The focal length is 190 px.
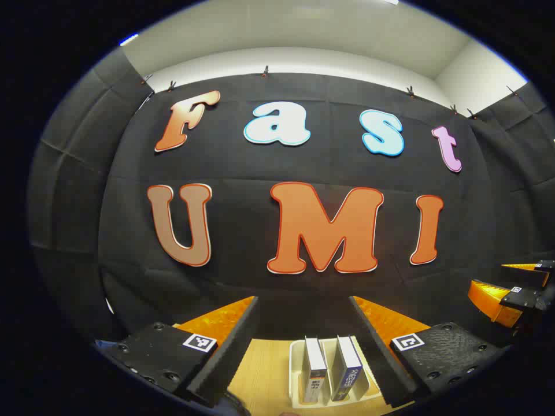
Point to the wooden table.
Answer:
(264, 372)

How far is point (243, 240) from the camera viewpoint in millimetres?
593

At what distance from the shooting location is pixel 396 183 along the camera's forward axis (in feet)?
1.87

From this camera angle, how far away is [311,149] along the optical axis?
601mm

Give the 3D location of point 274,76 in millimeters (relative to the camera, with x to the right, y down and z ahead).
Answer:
(-41, -694, 656)

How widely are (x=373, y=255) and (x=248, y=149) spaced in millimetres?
607

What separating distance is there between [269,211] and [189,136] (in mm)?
482

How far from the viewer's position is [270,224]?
0.59m

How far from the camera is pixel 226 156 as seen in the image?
62.0 centimetres

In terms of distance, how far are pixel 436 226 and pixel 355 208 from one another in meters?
0.39

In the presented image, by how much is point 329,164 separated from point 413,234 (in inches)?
17.10

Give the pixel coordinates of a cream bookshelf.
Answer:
[295,370]

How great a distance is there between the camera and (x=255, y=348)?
0.55 metres

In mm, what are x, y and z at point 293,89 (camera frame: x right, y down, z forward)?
(48, -580, 641)

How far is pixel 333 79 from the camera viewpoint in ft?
2.10

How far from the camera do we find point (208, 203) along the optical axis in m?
0.61
